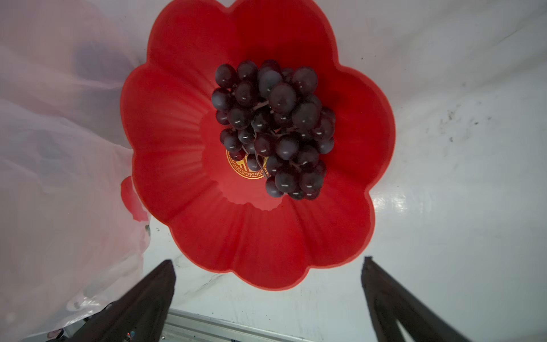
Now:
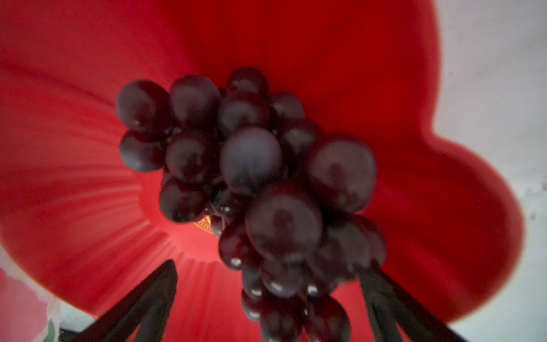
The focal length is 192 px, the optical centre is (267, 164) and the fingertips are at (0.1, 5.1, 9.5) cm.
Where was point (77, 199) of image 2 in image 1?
[171, 150]
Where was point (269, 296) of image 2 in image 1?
[278, 164]
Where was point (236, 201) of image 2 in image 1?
[264, 121]
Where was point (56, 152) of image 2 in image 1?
[168, 118]
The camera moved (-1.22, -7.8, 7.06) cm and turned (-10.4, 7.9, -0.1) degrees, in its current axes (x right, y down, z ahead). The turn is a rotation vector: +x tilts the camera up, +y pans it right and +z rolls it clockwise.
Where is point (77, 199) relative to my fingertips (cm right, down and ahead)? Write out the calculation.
Same point in image 1: (171, 150)
Lens distortion: small
With the camera's turn undone = (171, 150) rotated by (10.4, -7.9, 0.1) degrees = (131, 111)
Parallax in y = 111 - 199 = -88 px
Pixels from centre = 111 - 164 = -53 px
Depth = (focal length × move down - pixels from centre × move ahead) / parallax = (192 × (-7.8) - (-53) × 7.06) / (-88) = (-1497.6 - (-374.18)) / (-88) = -1123.42 / (-88) = 12.8 cm
Right of the camera = (x - centre x) × depth / focal length = (77 - 267) × 12.8 / 192 = -12.7 cm
Down from the camera = (y - centre y) × depth / focal length = (199 - 164) × 12.8 / 192 = 2.3 cm
From the fingertips = (right, down, depth) - fingertips = (-12.7, 2.3, 12.8) - (0.1, 5.1, 9.5) = (-12.8, -2.8, 3.3) cm
Between the fingers? no
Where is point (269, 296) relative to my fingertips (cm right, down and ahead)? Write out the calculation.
Same point in image 1: (278, 164)
Lens distortion: small
With the camera's turn undone = (278, 164) rotated by (10.4, -7.9, 0.1) degrees = (251, 129)
Parallax in y = 129 - 296 = -167 px
Pixels from centre = 129 - 164 = -35 px
Depth = (focal length × move down - pixels from centre × move ahead) / parallax = (192 × (-7.8) - (-35) × 7.06) / (-167) = (-1497.6 - (-247.1)) / (-167) = -1250.5 / (-167) = 7.5 cm
Right of the camera ≈ 0.1 cm
Down from the camera ≈ 4.8 cm
From the fingertips = (right, down, depth) - fingertips = (0.1, 4.8, 7.5) - (0.1, 5.1, 9.5) = (0.0, -0.3, -2.0) cm
Between the fingers? maybe
